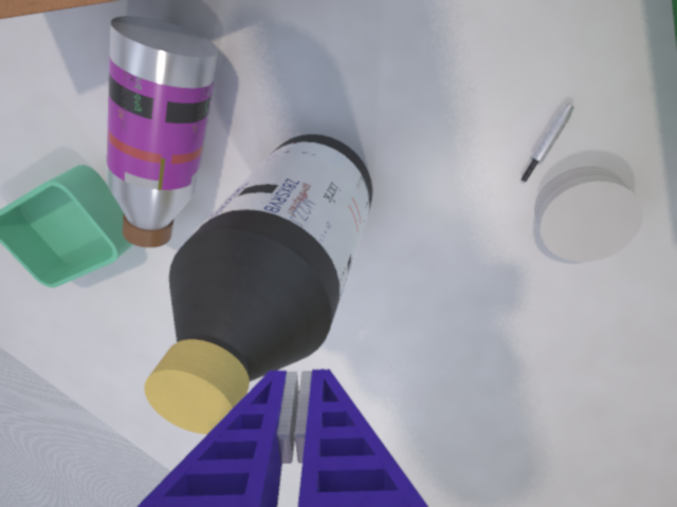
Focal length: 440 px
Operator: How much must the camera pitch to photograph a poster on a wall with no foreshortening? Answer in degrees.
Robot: 55
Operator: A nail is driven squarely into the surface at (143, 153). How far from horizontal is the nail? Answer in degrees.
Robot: 75
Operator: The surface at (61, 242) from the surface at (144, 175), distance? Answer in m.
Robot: 0.155
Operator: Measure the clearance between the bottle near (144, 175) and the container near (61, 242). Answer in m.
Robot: 0.017
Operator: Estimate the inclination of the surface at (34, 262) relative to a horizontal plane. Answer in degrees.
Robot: 90
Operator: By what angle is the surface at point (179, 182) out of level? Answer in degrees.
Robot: 63
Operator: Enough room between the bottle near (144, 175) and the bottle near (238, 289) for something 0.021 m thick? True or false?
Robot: True
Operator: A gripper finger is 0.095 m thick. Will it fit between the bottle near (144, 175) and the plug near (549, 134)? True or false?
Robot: True
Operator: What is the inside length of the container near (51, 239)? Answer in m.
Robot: 0.083
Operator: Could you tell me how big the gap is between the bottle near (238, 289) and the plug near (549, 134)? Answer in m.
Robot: 0.083
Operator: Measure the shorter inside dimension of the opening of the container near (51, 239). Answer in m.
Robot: 0.058
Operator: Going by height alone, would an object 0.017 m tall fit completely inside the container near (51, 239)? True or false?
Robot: True
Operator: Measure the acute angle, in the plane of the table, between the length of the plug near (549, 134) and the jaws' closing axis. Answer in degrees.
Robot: 70
